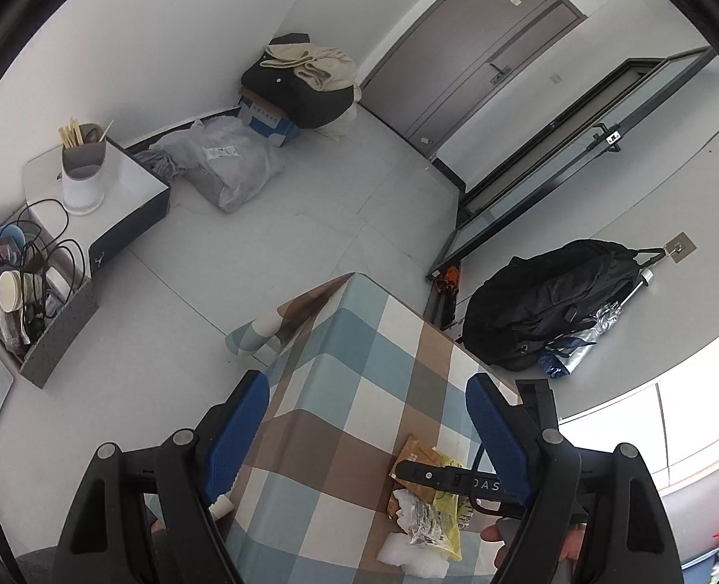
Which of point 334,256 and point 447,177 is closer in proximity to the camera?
point 334,256

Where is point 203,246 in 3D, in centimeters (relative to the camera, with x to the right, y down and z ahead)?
(-42.5, -12.7, 72.6)

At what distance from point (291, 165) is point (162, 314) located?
814mm

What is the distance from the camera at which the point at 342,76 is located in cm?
93.7

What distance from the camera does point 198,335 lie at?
2.011 feet

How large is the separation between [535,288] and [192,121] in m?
1.176

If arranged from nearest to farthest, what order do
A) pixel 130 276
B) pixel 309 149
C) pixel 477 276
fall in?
pixel 130 276
pixel 477 276
pixel 309 149

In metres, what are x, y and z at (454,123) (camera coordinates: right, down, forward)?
(0.747, -1.350, 2.018)

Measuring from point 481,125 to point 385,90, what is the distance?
81.1 cm

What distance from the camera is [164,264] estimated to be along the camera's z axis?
633 mm

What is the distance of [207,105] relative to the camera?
0.832 m

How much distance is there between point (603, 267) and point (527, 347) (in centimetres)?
24.4

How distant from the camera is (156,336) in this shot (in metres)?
0.547

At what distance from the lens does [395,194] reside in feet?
5.049

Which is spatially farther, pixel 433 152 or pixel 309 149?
pixel 433 152

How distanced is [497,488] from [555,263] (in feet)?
1.993

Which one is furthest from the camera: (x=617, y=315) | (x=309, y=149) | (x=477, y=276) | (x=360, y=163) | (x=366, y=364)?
(x=360, y=163)

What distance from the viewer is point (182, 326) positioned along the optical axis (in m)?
0.598

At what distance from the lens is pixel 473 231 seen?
51.22 inches

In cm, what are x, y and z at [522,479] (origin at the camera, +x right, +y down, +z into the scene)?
(4.3, 5.0, 5.9)

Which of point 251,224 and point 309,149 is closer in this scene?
point 251,224

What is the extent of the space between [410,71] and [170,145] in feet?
6.559

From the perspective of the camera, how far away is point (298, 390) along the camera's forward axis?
0.892 feet
